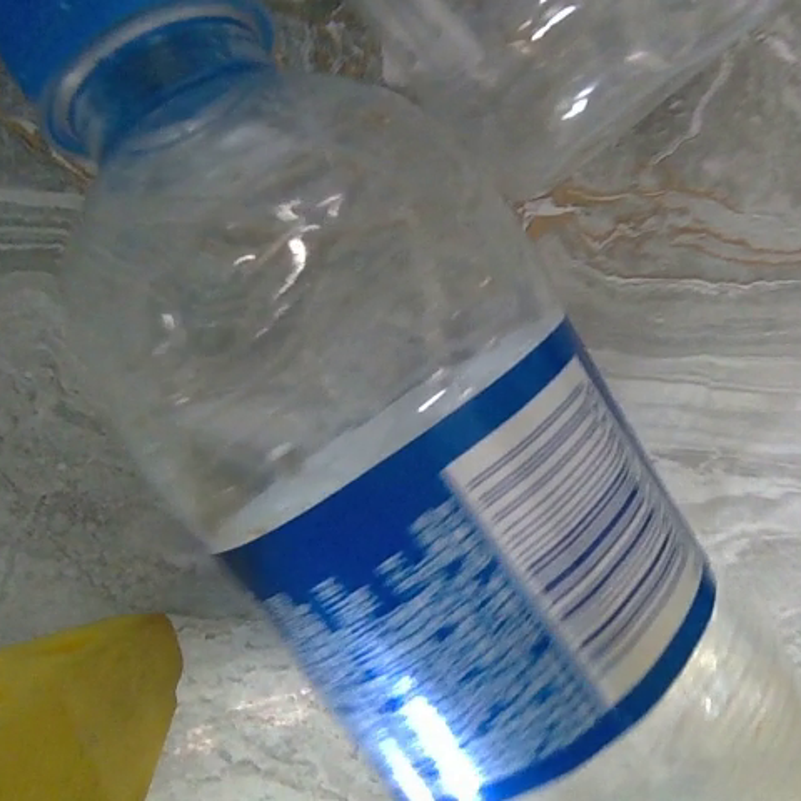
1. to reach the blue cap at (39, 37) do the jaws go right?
no
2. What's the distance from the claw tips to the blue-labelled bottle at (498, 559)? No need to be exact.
0.03 m
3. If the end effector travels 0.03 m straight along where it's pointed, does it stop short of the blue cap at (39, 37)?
no
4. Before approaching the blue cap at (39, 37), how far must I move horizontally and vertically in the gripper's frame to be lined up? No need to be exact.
left: 0.05 m; up: 0.08 m
